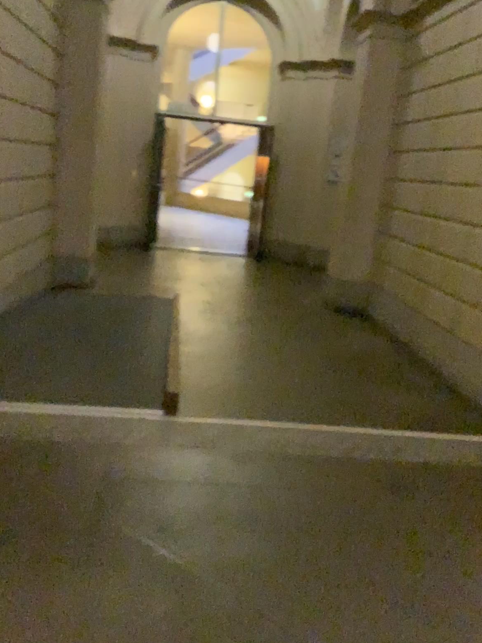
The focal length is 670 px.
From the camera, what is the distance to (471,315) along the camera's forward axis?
4721 millimetres

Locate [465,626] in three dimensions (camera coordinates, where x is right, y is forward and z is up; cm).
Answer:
(55, 168, -75)

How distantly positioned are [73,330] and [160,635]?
3.01 metres

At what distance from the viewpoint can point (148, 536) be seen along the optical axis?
192 centimetres

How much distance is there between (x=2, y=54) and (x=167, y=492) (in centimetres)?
336

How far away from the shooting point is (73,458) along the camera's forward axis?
91.9 inches

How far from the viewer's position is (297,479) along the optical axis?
234cm

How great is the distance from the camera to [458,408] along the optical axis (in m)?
4.46

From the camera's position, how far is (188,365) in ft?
15.5

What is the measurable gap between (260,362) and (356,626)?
3401mm

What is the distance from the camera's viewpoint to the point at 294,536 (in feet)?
6.53

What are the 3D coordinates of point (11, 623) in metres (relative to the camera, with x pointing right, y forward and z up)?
(-0.51, 1.53, -0.67)

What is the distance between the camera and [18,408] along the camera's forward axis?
8.96 ft

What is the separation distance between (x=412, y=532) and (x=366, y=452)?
1.90ft

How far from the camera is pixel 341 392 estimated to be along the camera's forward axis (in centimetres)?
458

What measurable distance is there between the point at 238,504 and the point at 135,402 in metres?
1.08

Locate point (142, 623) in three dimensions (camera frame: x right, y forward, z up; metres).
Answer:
(-0.23, 1.57, -0.69)
